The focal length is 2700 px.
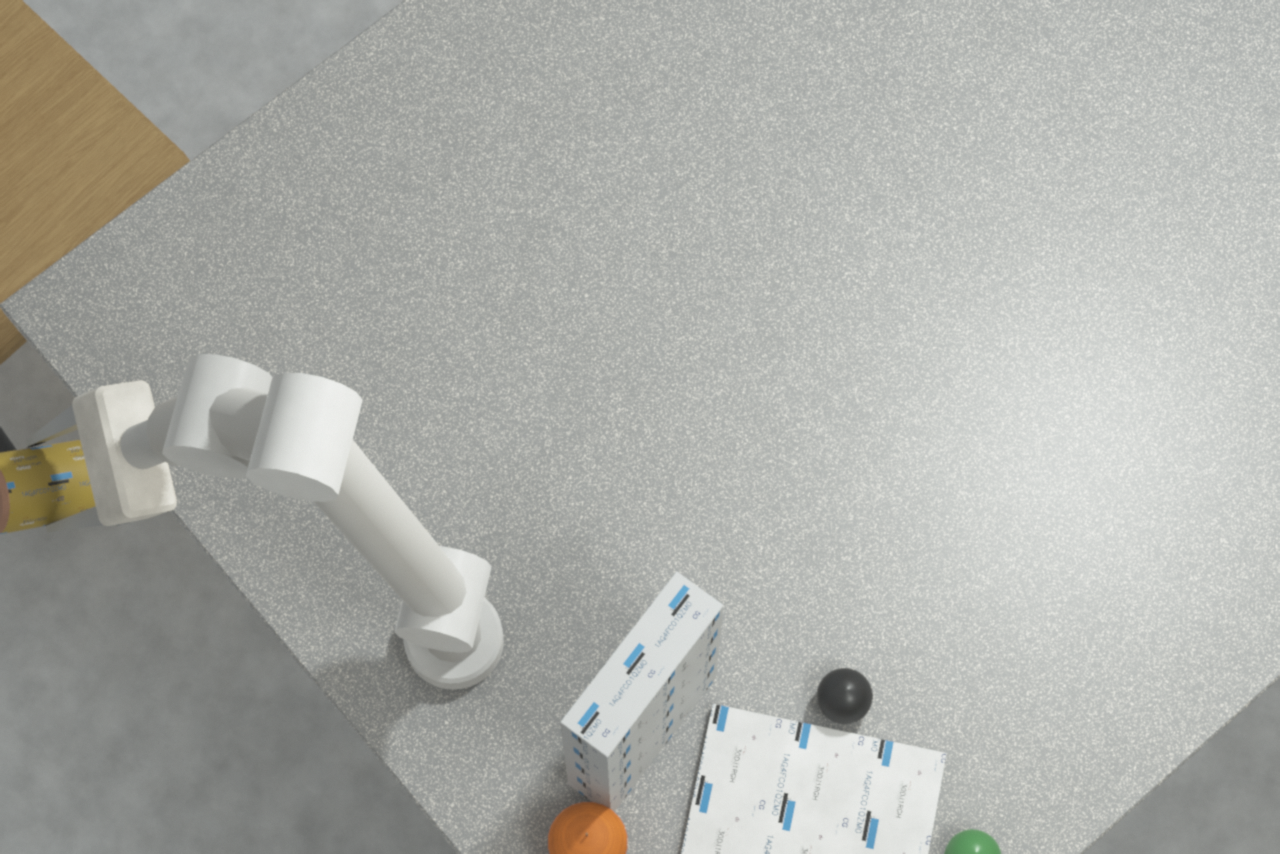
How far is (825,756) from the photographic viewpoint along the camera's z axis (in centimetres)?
271.0

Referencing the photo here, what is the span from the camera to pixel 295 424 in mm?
2159

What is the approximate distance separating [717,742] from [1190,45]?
94.5cm

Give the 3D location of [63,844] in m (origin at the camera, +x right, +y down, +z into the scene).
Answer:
(-0.776, 0.562, 3.639)

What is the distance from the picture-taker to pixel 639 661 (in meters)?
2.463

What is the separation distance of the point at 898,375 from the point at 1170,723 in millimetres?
458

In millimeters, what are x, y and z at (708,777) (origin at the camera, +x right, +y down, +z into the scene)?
(68, 350, 2703)

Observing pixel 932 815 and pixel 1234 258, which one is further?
pixel 1234 258

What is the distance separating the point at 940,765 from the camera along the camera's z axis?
2707 millimetres

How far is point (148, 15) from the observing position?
403.9 cm

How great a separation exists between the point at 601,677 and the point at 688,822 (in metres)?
0.296

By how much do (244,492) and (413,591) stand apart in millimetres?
397

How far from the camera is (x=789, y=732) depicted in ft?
8.916

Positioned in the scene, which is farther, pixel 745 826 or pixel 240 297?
pixel 240 297

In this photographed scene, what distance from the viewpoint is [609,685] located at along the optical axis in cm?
245.5

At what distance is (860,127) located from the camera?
9.674 feet

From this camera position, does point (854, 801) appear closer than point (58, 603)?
Yes
